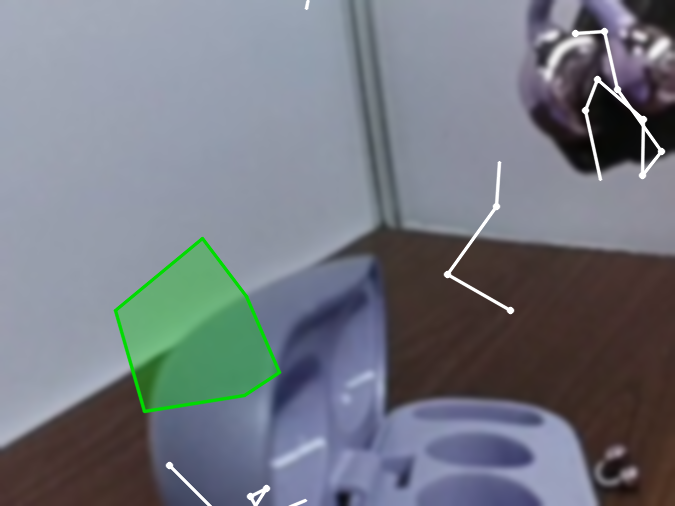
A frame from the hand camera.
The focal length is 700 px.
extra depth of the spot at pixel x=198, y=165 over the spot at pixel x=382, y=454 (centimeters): 65.2
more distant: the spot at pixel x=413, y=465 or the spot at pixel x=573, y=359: spot at pixel x=573, y=359
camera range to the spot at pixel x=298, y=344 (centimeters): 7.5
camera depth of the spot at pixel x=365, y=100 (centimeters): 92.0
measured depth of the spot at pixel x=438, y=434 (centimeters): 8.8
